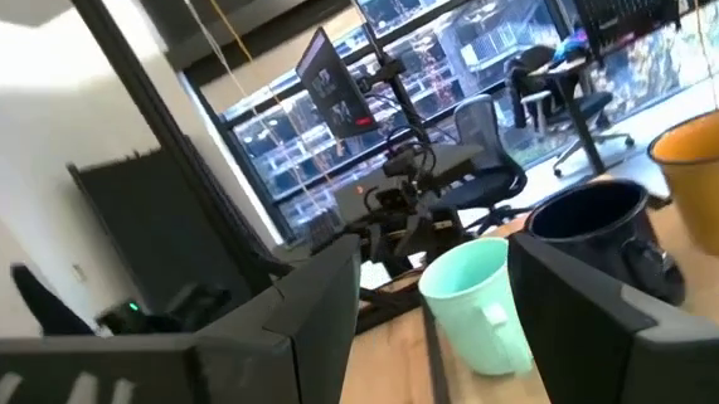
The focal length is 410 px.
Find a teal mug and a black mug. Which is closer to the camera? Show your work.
Teal mug: at (477, 336), depth ≈ 32.0 cm
Black mug: at (589, 219), depth ≈ 37.8 cm
Comparison: 32.0 < 37.8
Answer: teal mug
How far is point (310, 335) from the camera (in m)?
0.065
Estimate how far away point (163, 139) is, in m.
0.733
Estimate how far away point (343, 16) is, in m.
3.394
